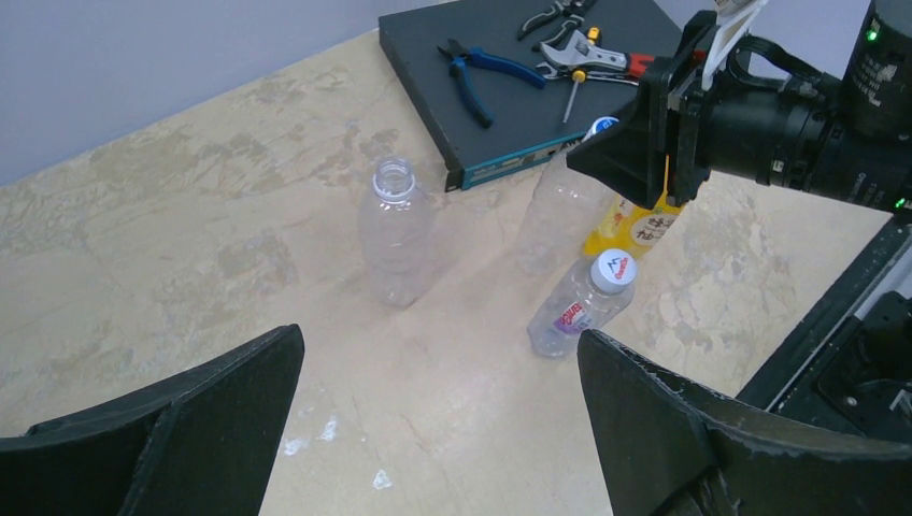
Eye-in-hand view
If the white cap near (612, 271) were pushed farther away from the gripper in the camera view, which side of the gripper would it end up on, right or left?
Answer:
Right.
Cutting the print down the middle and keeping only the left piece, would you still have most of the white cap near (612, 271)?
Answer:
No.
